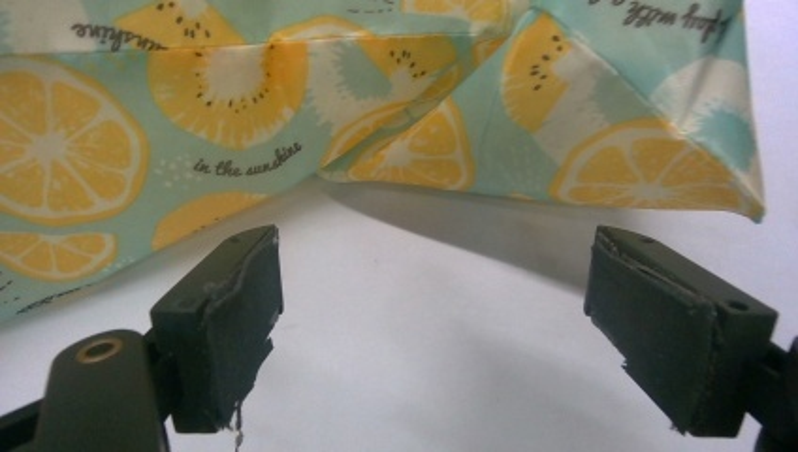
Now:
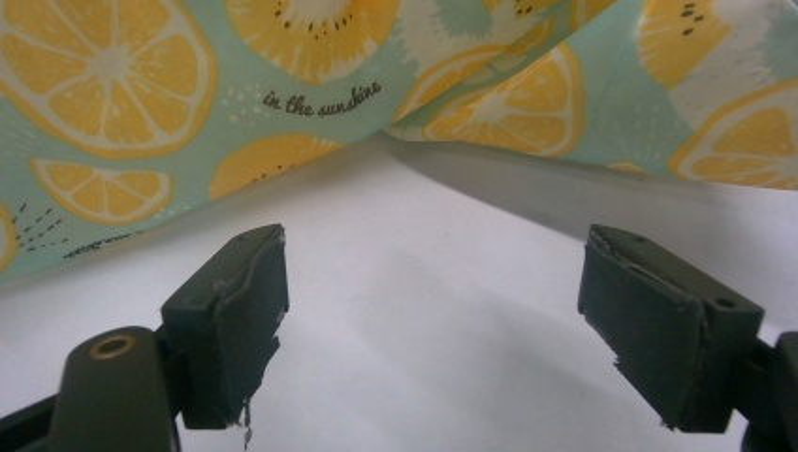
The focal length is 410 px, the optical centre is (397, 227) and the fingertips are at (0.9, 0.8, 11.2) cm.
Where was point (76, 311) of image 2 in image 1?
[32, 356]
